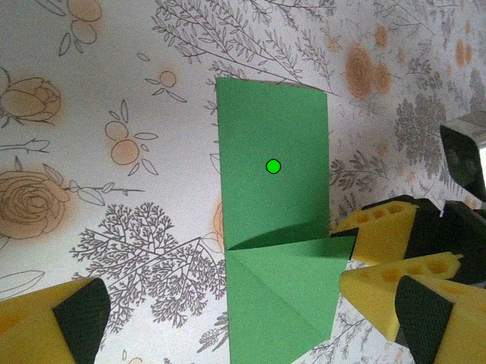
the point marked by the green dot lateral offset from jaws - 0.016 m right
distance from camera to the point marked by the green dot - 0.194 m
